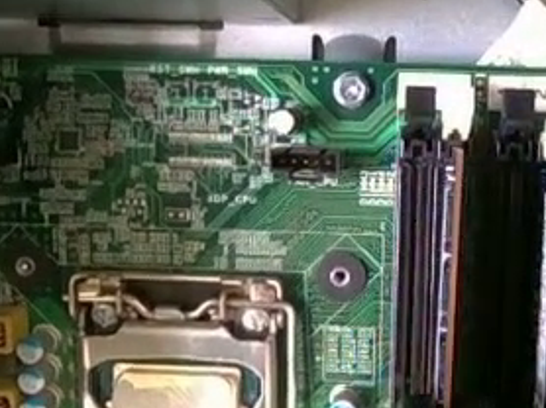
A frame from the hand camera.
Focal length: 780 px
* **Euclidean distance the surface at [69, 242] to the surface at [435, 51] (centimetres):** 9.7
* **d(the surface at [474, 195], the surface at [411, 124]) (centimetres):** 2.0
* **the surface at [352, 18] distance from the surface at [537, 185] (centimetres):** 6.3
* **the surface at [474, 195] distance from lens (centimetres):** 15.4
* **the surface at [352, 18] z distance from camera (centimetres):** 18.3
